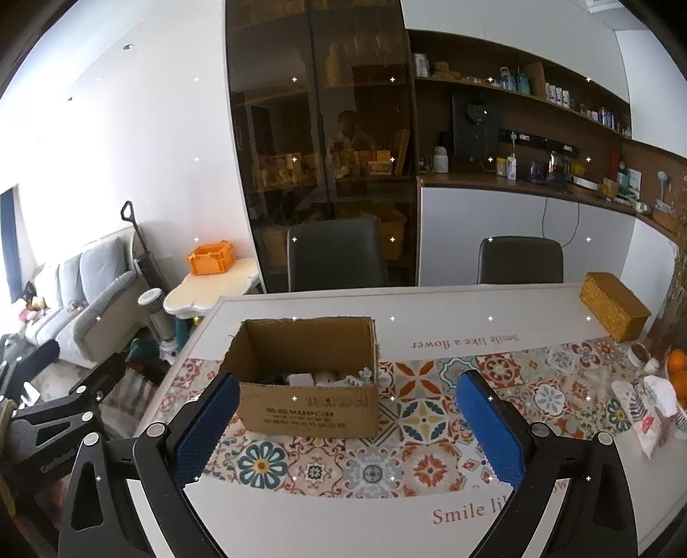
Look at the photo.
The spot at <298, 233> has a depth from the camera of 108.3 cm.
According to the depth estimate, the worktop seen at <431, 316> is 67.3 cm from the camera.
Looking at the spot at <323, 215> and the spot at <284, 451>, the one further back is the spot at <323, 215>.
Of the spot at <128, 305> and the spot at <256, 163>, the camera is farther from the spot at <128, 305>.
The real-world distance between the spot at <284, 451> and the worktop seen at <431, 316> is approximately 48.5 cm.
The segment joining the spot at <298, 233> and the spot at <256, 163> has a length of 50.0 cm.
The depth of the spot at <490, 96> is 108.7 cm.
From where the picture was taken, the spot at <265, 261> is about 147.3 cm away.
